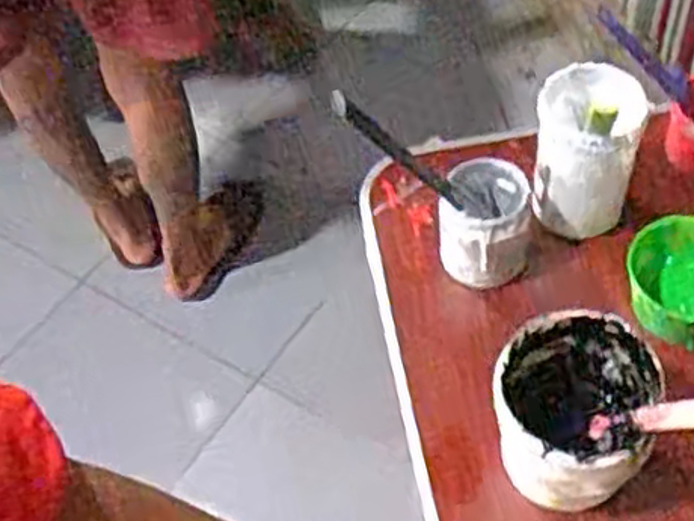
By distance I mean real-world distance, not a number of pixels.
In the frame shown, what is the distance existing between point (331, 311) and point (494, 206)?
2.535 ft

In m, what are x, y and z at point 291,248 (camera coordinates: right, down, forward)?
(-0.093, -0.023, 1.775)

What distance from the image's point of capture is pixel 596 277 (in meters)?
0.916

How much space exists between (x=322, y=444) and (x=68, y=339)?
54.7cm

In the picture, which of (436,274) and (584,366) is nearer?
(584,366)

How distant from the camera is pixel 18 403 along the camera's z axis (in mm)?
413

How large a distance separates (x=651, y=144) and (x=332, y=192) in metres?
0.876

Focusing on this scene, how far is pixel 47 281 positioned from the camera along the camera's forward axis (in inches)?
70.72

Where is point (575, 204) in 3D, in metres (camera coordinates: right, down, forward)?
(0.220, -0.054, 0.911)

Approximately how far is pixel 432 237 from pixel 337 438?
2.035ft

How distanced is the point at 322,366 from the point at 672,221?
810mm

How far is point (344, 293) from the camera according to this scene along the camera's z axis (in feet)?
5.596

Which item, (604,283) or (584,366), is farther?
(604,283)

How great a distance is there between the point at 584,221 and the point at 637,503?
269mm

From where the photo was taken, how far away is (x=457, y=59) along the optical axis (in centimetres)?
225.1

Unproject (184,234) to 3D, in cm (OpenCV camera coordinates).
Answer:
(-28.2, -4.8, 178.9)

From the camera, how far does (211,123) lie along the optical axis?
5.818 ft

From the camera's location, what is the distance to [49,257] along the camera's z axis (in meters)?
1.799

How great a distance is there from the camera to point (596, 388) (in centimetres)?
77.8

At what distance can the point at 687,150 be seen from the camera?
953 millimetres
